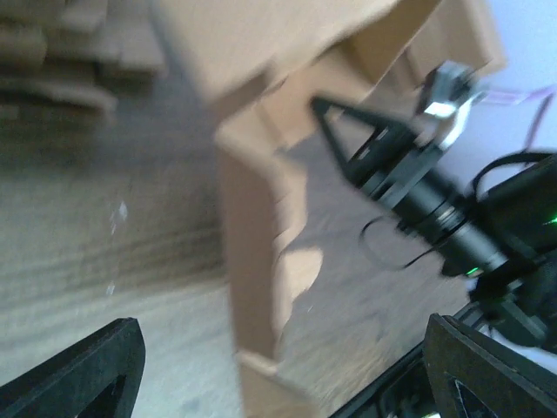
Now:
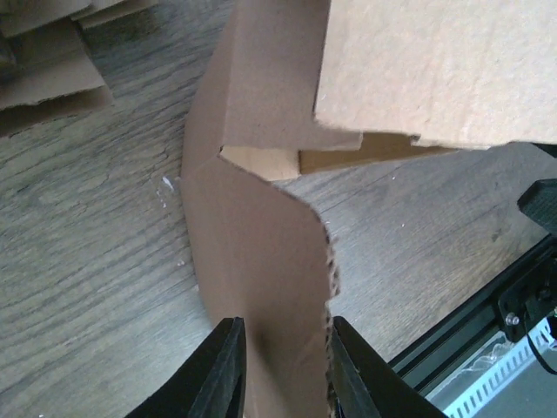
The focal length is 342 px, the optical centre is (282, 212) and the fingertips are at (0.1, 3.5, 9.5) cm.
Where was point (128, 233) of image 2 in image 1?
[68, 244]
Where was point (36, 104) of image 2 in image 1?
[59, 102]
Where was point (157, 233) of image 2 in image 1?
[96, 253]
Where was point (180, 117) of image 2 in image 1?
[150, 162]
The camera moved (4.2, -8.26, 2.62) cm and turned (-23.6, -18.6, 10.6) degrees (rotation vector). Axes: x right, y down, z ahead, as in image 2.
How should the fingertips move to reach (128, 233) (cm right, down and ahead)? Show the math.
Same point in image 1: (68, 244)
Lens distortion: small
Corrected for the turn = (68, 244) rotated by (23.6, 18.6, -10.6) degrees = (193, 130)
Disparity in y = 130 - 233 = -103 px
Pixels from centre = 130 - 212 = -82 px
Depth = (focal length × move down - pixels from centre × move ahead) / disparity = (342 × (-8.26) - (-82) × 2.62) / (-103) = (-2824.92 - (-214.84)) / (-103) = -2610.08 / (-103) = 25.3 cm
Right of the camera = (x - centre x) × depth / focal length = (128 - 282) × 25.3 / 342 = -11.4 cm
Down from the camera = (y - centre y) × depth / focal length = (233 - 212) × 25.3 / 342 = 1.6 cm
From the fingertips = (right, down, depth) - fingertips = (-11.4, 1.6, 25.3) - (0.1, 3.5, 9.5) = (-11.5, -1.9, 15.8) cm
Between the fingers? no
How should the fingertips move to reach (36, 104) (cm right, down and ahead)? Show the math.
Same point in image 1: (59, 102)
Lens distortion: small
Corrected for the turn = (59, 102) rotated by (23.6, 18.6, -10.6) degrees = (137, -12)
Disparity in y = -12 - 104 = -116 px
Pixels from centre = -12 - 212 = -224 px
Depth = (focal length × move down - pixels from centre × move ahead) / disparity = (342 × (-8.26) - (-224) × 2.62) / (-116) = (-2824.92 - (-586.88)) / (-116) = -2238.04 / (-116) = 19.3 cm
Right of the camera ≈ -14.1 cm
Down from the camera ≈ -6.1 cm
From the fingertips = (right, down, depth) - fingertips = (-14.1, -6.1, 19.3) - (0.1, 3.5, 9.5) = (-14.2, -9.6, 9.8) cm
Between the fingers? no
